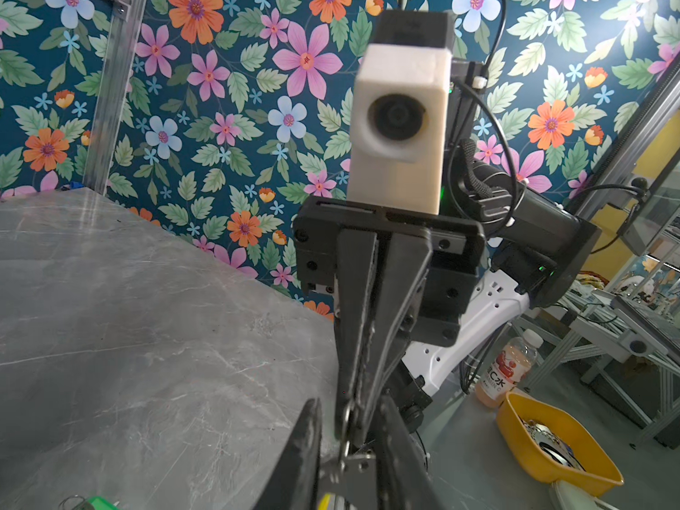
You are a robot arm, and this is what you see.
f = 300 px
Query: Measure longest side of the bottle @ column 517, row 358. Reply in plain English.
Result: The true length of the bottle @ column 517, row 358, not its pixel size, is 0.200 m.
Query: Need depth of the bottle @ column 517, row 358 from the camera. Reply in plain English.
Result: The distance from the camera to the bottle @ column 517, row 358 is 0.689 m.
